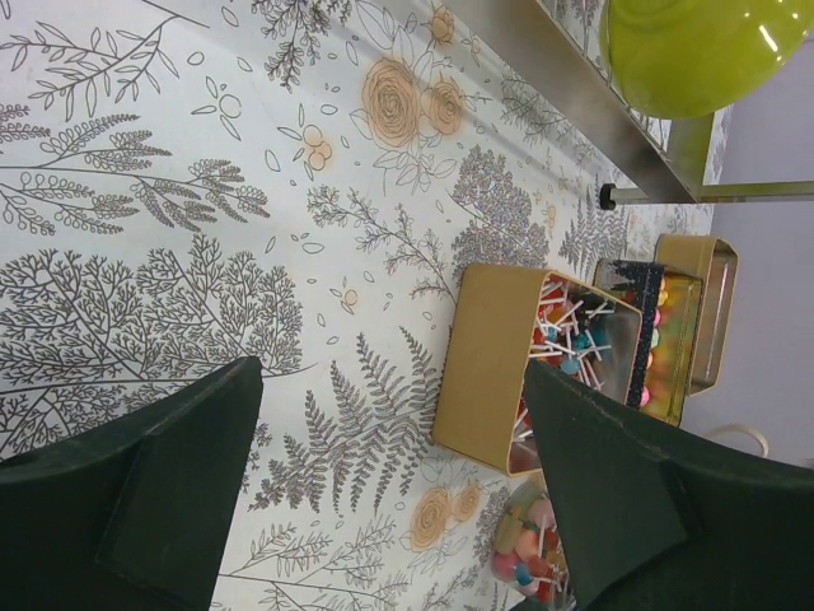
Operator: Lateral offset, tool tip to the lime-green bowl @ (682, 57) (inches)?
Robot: 5.9 right
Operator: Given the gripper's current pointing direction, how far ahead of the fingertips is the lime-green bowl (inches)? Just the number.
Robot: 7.3
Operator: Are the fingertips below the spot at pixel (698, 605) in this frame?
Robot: no
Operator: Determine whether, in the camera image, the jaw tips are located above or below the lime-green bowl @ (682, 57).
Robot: below
